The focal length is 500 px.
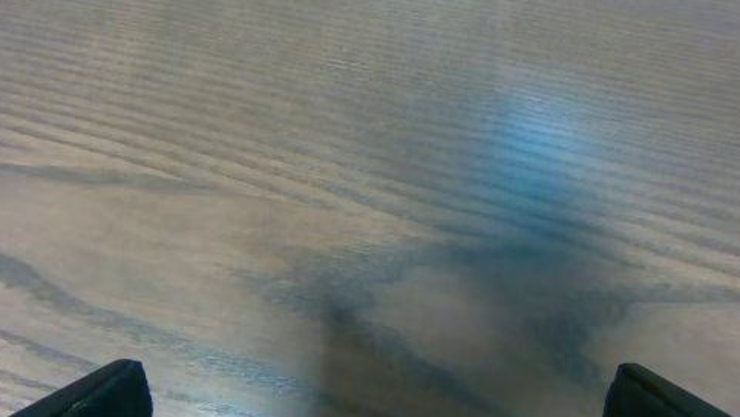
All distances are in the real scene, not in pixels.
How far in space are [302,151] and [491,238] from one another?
9.4cm

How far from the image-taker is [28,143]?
0.238m

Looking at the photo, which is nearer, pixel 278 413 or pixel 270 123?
pixel 278 413

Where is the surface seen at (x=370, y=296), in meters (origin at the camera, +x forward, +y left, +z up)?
(0.203, 0.000, -0.036)

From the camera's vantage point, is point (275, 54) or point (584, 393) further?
point (275, 54)

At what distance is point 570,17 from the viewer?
263 mm

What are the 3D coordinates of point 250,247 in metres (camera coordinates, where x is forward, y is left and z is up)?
(0.213, 0.051, -0.017)

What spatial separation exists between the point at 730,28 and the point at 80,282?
33.8 cm

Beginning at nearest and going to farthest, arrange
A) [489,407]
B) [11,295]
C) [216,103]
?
[489,407], [11,295], [216,103]

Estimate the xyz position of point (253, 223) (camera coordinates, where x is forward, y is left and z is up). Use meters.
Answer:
(0.218, 0.051, -0.006)

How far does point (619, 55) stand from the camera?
0.251 meters

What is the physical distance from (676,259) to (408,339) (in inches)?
4.64

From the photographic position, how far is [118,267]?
21.1 cm

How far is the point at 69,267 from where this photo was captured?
0.694 ft

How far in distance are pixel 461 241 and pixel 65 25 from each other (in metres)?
0.240

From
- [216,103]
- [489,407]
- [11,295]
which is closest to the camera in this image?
[489,407]

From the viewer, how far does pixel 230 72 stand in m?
0.252

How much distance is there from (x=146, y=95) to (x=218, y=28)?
53mm

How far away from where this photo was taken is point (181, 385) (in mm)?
191

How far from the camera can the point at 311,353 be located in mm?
195

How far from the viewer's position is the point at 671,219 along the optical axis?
0.701ft

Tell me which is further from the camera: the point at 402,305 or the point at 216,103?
the point at 216,103

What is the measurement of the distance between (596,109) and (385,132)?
0.103 metres
